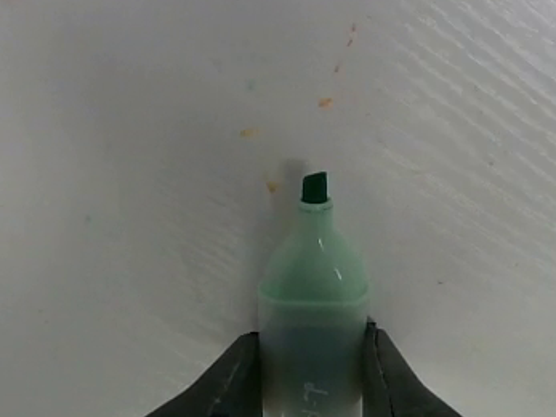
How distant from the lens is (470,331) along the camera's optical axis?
14.1cm

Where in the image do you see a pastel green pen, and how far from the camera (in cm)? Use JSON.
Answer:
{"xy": [313, 275], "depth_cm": 13.2}

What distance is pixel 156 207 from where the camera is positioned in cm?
14.2

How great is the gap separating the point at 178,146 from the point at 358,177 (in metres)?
0.04

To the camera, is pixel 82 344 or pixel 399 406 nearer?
pixel 399 406

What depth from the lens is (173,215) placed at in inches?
5.60

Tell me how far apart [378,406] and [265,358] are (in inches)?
1.90

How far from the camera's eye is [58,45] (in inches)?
5.24

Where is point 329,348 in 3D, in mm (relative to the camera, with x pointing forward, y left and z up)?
(135, -11, -30)

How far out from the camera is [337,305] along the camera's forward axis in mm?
132

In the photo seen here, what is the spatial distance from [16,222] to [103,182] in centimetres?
2.4

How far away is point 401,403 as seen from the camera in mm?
93

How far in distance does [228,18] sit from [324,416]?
3.41 inches

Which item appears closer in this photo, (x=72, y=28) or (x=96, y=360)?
(x=72, y=28)

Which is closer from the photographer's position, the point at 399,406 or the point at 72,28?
the point at 399,406

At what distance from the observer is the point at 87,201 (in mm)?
144

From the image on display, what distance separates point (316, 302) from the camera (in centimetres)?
13.2

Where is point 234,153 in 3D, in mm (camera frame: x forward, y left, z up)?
(135, 9, 11)
